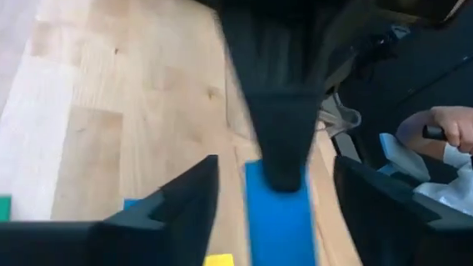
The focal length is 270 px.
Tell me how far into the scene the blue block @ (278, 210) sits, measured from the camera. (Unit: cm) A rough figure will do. 10 centimeters
